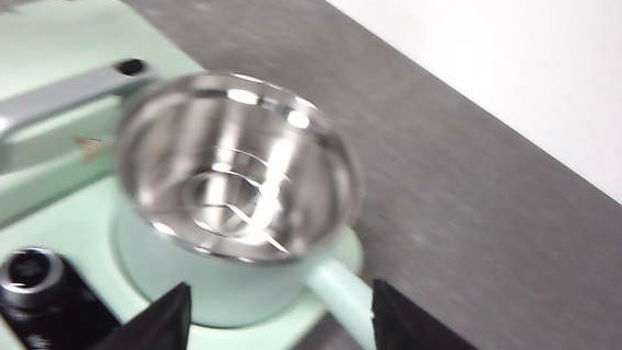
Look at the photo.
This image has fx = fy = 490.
Give the straight-line distance between the small steamer at (234, 206) and the tool tip.
[A] 23.0 centimeters
[B] 44.6 centimeters
A
